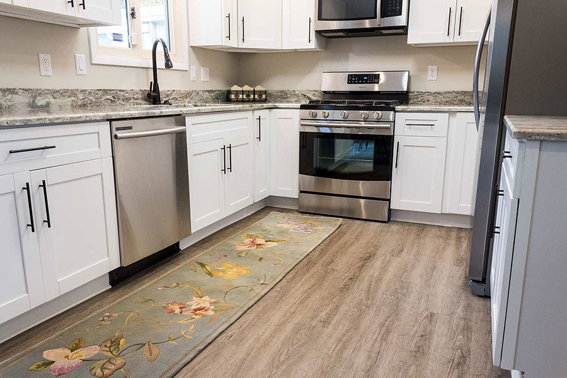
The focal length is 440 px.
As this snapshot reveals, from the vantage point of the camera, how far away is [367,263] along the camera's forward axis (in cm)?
268

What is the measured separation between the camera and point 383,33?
3707 millimetres

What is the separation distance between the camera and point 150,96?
123 inches

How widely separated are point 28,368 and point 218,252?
1.34m

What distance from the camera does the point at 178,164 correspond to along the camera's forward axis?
264cm

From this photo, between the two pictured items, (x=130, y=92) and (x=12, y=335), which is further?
(x=130, y=92)

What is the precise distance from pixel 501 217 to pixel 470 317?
57cm

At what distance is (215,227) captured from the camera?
3293mm

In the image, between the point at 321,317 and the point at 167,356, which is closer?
the point at 167,356

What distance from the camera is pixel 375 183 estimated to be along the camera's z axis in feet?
11.5

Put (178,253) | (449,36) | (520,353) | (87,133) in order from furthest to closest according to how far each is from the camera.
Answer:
(449,36) → (178,253) → (87,133) → (520,353)

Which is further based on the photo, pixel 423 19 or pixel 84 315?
pixel 423 19

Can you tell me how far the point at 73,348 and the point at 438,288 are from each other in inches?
70.2

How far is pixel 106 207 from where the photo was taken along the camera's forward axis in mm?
2182

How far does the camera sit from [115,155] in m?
2.19

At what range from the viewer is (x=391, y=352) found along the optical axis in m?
1.77

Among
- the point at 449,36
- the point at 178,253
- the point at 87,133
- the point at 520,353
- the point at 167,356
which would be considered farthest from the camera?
the point at 449,36

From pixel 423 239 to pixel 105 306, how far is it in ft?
7.02

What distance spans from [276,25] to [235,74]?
75 centimetres

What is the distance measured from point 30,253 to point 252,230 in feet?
5.53

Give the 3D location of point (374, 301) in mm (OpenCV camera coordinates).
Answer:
(458, 565, 2197)

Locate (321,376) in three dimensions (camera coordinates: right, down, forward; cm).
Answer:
(14, 69, 161)

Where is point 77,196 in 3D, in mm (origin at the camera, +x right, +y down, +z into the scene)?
(-952, 36, 2023)
